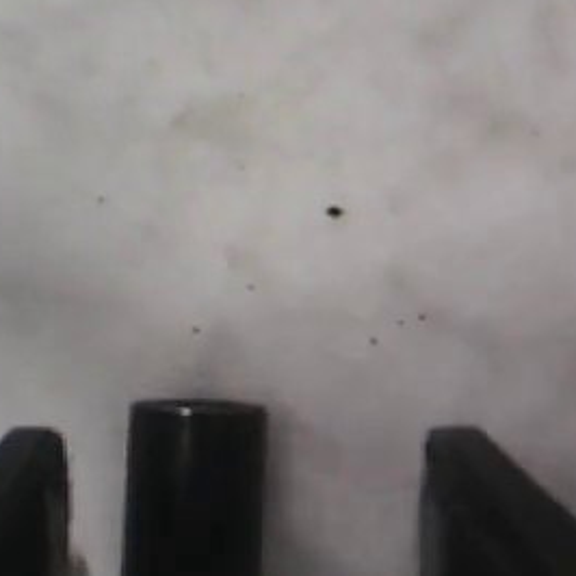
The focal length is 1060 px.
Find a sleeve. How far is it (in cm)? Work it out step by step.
Pixel: (195, 548)
Opposite edges: (121, 543), (260, 550)
Apparent size = √((260 − 121)² + (550 − 543)²) = 139 px
True size ≈ 1.7 cm
Depth = focal length × true size ÷ apparent size = 1060 × 1.7 ÷ 139 = 13.0 cm
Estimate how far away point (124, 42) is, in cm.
15.5
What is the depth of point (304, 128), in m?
0.15
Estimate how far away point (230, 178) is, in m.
0.15
